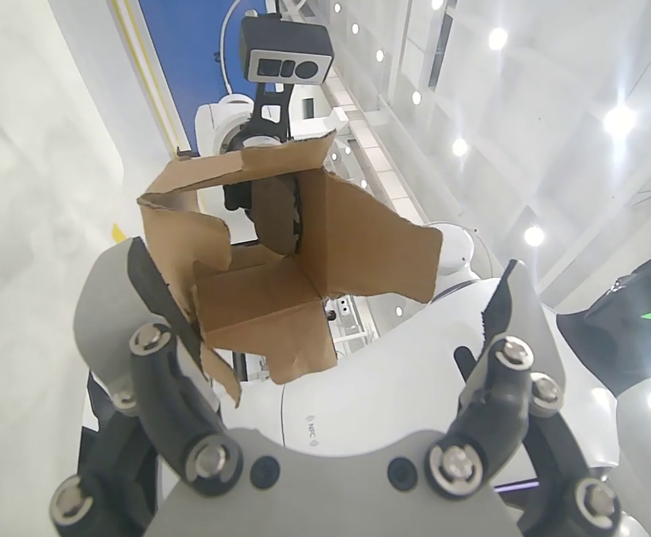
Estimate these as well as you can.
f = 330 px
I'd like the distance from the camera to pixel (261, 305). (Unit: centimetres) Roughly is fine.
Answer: 18 centimetres.
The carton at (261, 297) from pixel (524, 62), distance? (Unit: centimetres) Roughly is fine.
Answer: 457 centimetres.
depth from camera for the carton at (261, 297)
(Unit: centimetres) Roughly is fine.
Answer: 18 centimetres.
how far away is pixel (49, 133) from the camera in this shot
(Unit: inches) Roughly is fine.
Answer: 14 inches.
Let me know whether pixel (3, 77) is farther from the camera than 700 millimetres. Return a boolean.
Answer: False
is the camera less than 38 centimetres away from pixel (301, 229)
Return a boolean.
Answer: True
